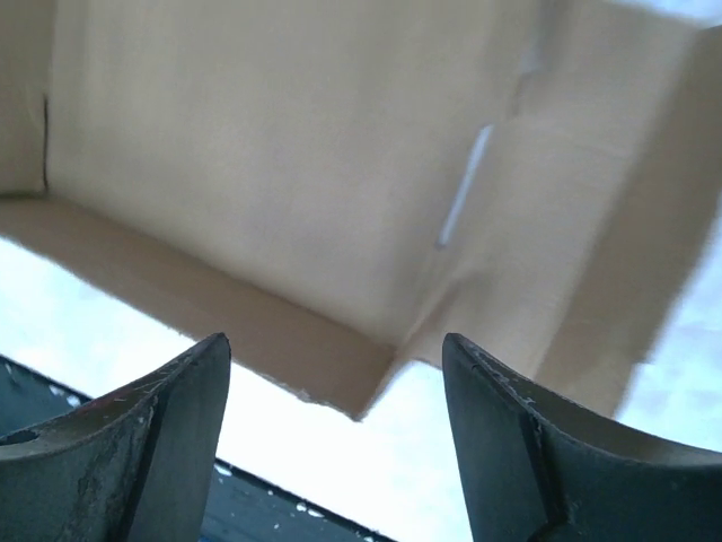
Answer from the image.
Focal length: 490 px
Which way should I jog the tool to line it up with the cardboard near (230, 169), left or right?

Left, as far as I can tell.

How far forward along the gripper's axis does the cardboard near (230, 169) sit relative to the gripper's fingertips?

Approximately 13.6 cm.

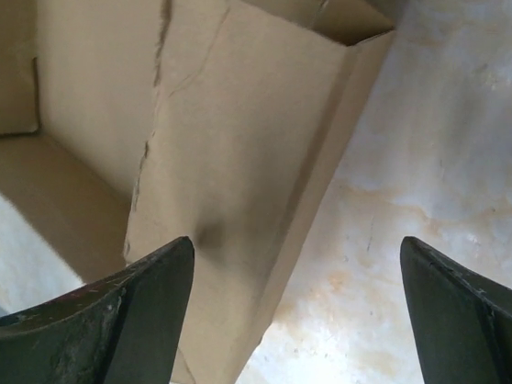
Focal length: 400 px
How far forward along the gripper's axis does the cardboard near (265, 76) sit relative to the gripper's fingertips?

Approximately 2.1 cm.

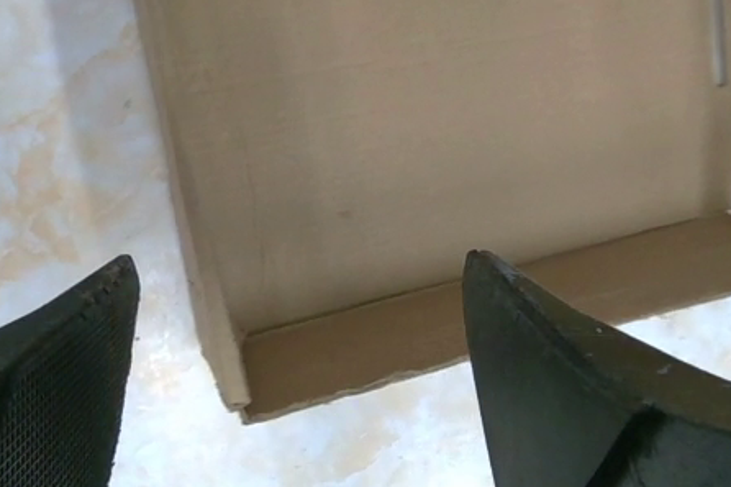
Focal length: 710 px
How far forward along the gripper's axis does the cardboard near (484, 0) sit relative to the gripper's fingertips?

Approximately 16.3 cm.

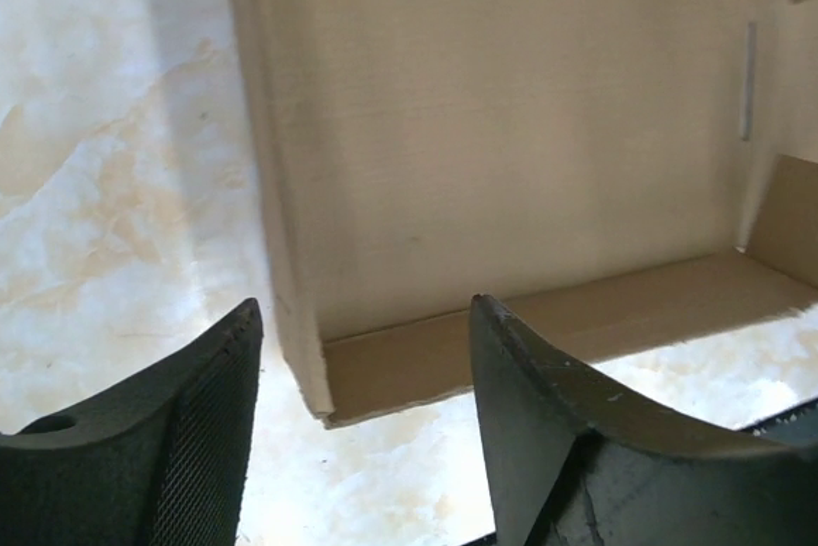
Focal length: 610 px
How far forward along the gripper's axis does the box near (540, 62) sit relative to the gripper's fingertips?

Approximately 15.6 cm.

